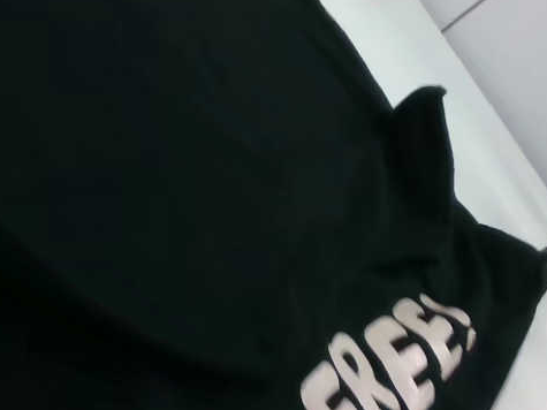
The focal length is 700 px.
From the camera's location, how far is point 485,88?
0.92m

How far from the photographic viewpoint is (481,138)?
0.80 m

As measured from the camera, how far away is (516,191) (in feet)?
2.57

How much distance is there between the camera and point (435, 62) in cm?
83.3

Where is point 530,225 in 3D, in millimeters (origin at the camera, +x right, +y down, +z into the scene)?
(270, 22, 748)

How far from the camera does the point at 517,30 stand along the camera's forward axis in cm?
89.0

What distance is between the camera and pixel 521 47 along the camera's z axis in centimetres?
89.2

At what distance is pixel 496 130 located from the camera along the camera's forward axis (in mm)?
870

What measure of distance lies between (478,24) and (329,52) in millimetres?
449

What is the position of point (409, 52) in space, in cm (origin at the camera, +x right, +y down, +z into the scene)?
(14.7, -16.6, 77.4)

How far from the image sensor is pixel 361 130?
1.716 ft

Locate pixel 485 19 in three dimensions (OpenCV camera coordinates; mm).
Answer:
(267, -235, 906)

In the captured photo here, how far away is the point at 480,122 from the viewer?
0.84m
